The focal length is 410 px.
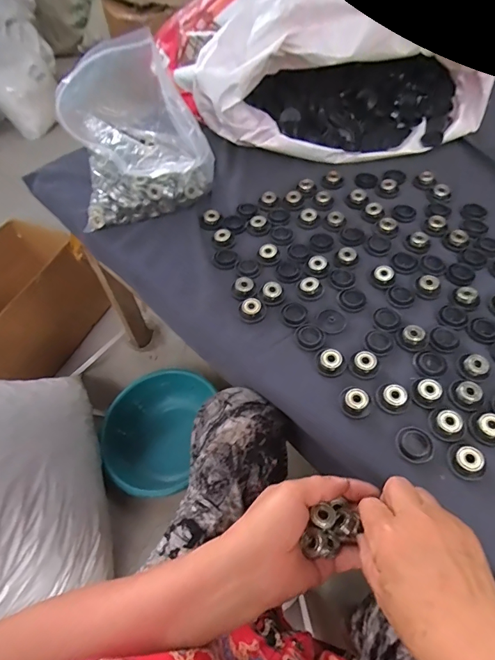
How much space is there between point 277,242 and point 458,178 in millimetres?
303

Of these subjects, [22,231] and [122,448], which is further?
[22,231]

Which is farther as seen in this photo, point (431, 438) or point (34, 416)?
point (34, 416)

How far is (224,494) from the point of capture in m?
0.441

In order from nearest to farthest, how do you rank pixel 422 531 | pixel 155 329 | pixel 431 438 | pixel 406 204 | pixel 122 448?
pixel 422 531 → pixel 431 438 → pixel 406 204 → pixel 122 448 → pixel 155 329

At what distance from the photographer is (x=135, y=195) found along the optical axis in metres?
0.574

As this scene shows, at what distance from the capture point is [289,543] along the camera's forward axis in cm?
30.0

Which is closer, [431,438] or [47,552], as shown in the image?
[431,438]

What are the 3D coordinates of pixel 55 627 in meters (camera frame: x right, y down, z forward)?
(-0.135, 0.210, 0.285)

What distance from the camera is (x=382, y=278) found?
1.633ft

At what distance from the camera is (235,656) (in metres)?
0.313

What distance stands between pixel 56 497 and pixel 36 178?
52.2 cm

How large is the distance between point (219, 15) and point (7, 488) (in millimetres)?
847

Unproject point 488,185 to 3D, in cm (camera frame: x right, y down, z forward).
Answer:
(35.4, -21.2, 59.4)

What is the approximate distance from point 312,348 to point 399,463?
14.4 cm

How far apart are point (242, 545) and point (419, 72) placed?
0.798m

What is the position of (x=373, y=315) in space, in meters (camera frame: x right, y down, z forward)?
(0.146, -0.017, 0.470)

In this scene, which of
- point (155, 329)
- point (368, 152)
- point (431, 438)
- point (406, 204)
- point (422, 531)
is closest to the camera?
point (422, 531)

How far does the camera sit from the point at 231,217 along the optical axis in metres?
0.585

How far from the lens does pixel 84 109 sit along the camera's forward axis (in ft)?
1.964

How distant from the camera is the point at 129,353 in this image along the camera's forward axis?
105.6 cm

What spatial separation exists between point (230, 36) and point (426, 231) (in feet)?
1.273

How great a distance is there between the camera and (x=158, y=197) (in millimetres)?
575
